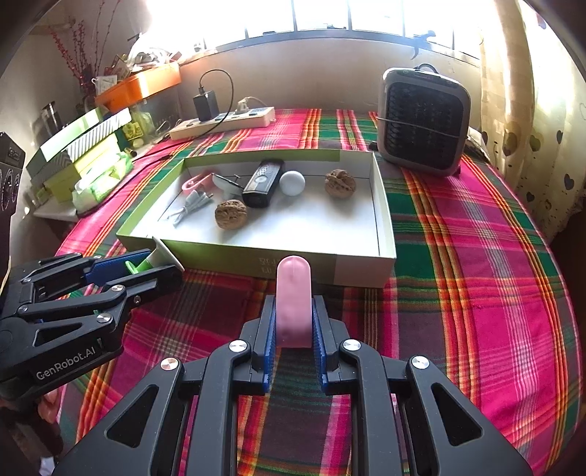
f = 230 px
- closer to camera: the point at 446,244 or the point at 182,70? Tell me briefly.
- The point at 446,244, I think.
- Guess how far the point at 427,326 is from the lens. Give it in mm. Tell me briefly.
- 127 mm, roughly.
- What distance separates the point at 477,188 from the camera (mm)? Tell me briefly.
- Depth: 225 mm.
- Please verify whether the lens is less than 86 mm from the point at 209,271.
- no
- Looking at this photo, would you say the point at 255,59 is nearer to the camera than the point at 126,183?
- no
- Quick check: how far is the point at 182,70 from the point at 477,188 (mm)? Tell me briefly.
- The distance is about 787 mm.
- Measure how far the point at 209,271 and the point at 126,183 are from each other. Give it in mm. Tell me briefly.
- It's about 308 mm.
